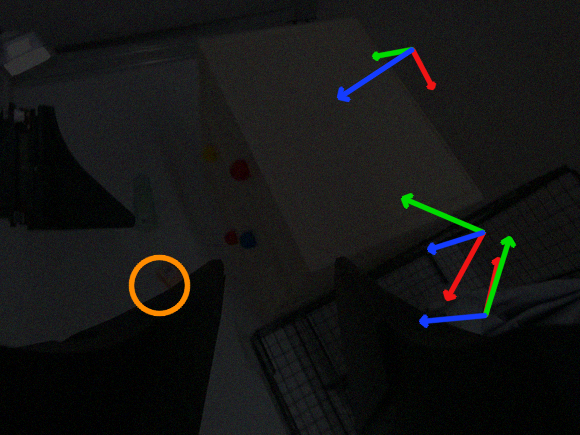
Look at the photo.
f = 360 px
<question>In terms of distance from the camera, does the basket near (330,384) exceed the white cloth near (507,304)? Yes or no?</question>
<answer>yes</answer>
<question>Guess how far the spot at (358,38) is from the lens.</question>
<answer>~36 cm</answer>
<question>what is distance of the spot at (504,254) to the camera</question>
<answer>~51 cm</answer>
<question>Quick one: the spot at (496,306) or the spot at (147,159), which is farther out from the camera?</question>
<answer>the spot at (147,159)</answer>
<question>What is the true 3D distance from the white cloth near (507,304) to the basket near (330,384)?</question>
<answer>~26 cm</answer>
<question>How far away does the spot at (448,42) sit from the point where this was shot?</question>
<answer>~50 cm</answer>
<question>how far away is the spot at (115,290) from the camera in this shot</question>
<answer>~44 cm</answer>
